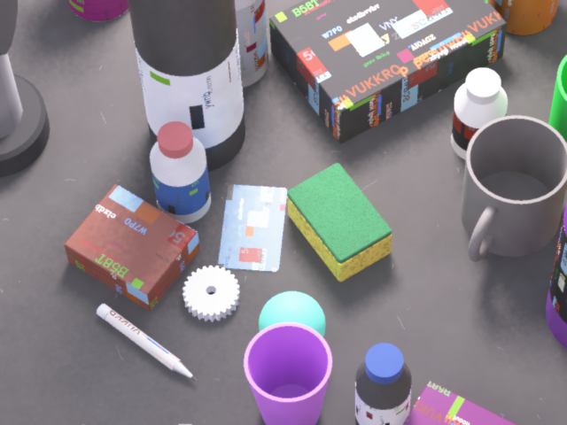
**Question:** Could you estimate how far the box at (132, 246) is from the camera in cm? Digits only.
**Answer:** 163

**Question:** Give the depth of the sponge at (339, 221) relative to the camera. Measure in cm. Digits only.
**Answer:** 162

**Question:** So how far is the gear at (215, 301) from the mug at (517, 174) in cm? Digits only.
**Answer:** 30

